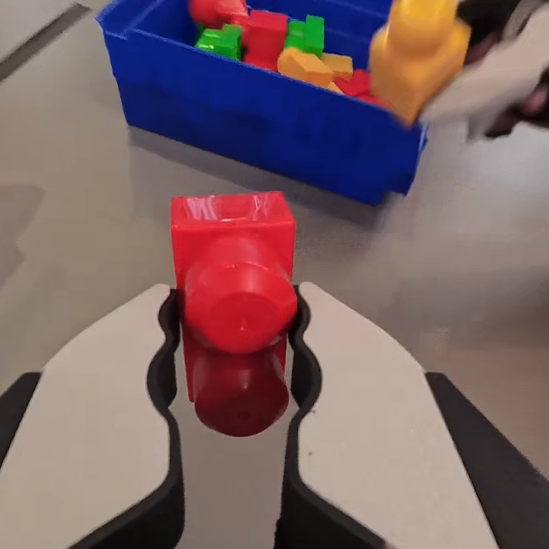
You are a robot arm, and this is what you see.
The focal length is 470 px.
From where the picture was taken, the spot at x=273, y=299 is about 4.3 inches away.
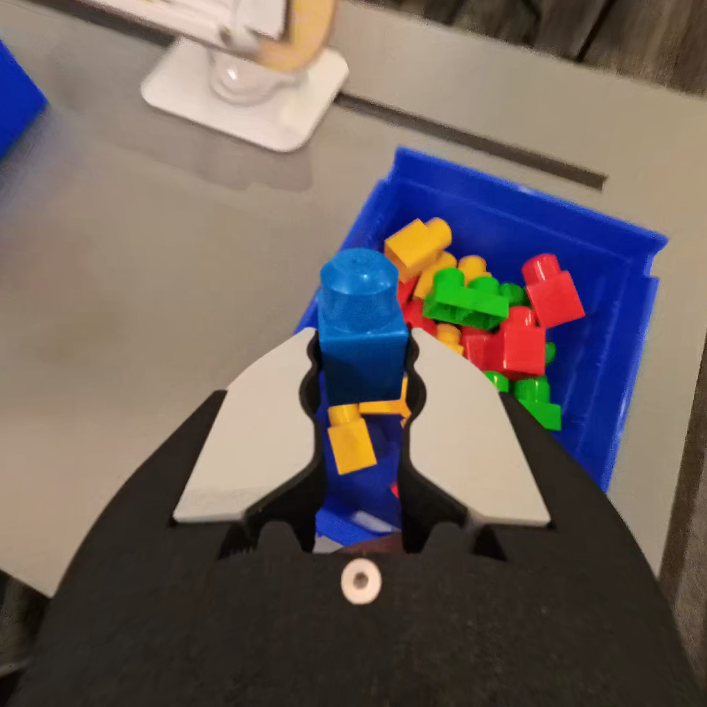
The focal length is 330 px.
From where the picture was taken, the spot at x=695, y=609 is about 32.4 inches away.
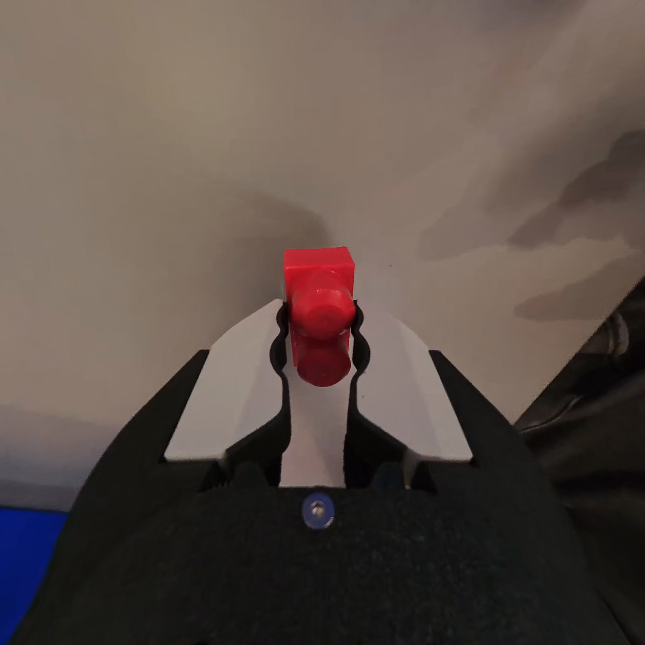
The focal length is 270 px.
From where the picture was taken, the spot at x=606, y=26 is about 5.4 inches away.
